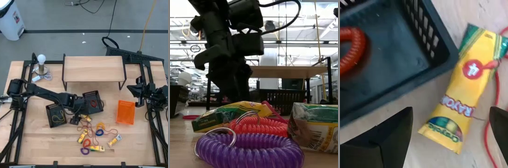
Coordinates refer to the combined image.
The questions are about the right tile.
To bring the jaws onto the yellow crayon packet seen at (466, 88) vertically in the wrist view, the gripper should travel 0.7 inches up.
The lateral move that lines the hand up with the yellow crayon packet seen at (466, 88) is 0.4 inches right.
